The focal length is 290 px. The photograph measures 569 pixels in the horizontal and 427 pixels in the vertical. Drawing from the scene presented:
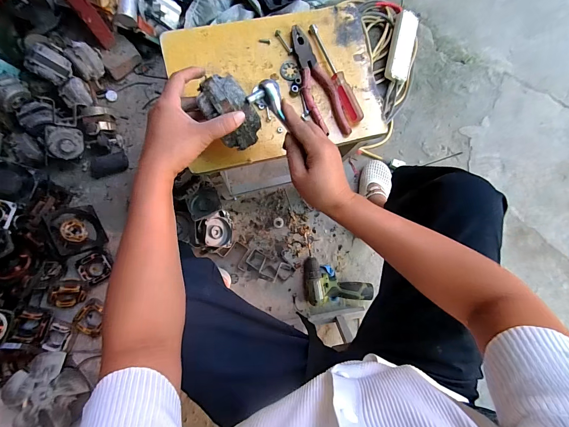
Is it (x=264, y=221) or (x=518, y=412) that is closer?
(x=518, y=412)

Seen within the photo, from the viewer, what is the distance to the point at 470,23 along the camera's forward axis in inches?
42.74

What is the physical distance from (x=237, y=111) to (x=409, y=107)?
82.6 cm

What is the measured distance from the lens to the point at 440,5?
1075 mm

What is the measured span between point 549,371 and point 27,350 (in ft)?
3.160

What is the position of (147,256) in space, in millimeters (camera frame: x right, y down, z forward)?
(-151, 48, 320)

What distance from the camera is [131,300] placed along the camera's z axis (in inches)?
11.98

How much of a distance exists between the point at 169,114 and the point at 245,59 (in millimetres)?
201

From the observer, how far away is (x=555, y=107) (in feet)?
3.385

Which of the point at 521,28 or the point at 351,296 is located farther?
the point at 521,28

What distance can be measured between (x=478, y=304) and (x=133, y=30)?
1.016 m

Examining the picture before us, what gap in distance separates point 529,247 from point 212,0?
1291mm

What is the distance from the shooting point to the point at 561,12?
1.101 m

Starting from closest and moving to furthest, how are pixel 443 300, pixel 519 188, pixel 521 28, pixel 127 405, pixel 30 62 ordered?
pixel 127 405 → pixel 443 300 → pixel 30 62 → pixel 519 188 → pixel 521 28

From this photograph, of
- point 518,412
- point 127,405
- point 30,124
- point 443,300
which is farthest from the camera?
point 30,124

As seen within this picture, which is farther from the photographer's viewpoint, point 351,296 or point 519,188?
point 519,188

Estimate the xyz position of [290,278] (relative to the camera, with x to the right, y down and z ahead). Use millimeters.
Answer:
(19, 197, 877)

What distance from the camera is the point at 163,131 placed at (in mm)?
336

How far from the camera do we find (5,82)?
714 millimetres

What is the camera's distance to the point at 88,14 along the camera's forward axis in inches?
28.25

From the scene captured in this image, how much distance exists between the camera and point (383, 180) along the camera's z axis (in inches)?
34.56

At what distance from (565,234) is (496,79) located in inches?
22.99

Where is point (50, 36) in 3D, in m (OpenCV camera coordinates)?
(-0.643, -0.488, 0.795)
